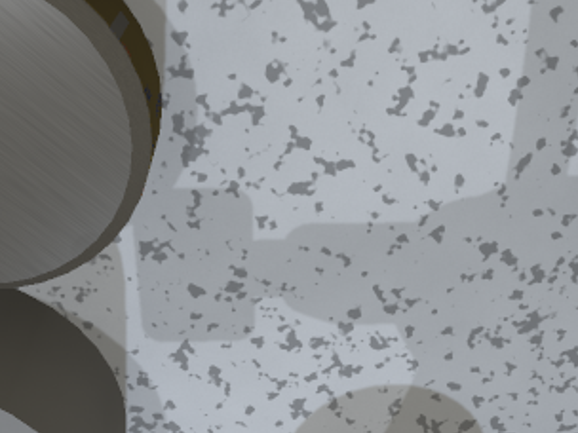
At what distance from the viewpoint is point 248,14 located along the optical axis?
20.0 cm

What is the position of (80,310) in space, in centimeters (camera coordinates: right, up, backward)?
(-6.4, -2.9, -23.8)

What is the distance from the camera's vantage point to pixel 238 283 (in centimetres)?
23.7

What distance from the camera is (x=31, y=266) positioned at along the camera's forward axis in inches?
7.50

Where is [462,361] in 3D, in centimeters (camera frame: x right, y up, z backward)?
(5.7, -4.8, -25.5)

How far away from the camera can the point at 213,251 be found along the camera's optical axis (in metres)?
0.231

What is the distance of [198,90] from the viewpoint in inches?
8.22

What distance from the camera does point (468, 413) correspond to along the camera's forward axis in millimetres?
265

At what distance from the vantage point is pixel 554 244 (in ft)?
0.775

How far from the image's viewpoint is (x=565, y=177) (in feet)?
0.743

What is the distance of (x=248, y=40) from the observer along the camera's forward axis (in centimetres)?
20.4
